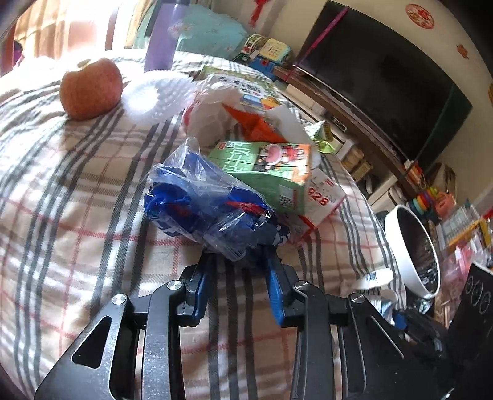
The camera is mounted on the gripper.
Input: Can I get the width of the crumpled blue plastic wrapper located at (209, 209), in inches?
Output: I'd put it at 1.7 inches.
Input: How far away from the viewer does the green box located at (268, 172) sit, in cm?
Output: About 12.5 centimeters.
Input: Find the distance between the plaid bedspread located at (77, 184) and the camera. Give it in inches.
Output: 4.7 inches, roughly.
